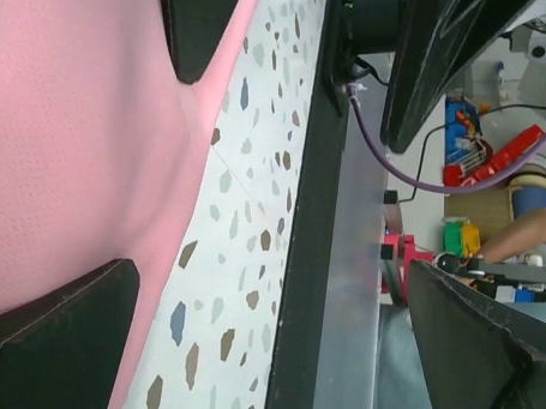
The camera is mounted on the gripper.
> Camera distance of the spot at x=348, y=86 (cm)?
51.7 cm
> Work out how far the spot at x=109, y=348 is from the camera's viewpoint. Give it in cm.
12.9 cm
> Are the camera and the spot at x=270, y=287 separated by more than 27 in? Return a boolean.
false
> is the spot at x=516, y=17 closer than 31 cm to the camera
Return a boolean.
true
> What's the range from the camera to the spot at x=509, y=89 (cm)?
286.8 cm
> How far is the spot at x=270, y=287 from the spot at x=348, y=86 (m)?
0.283 m
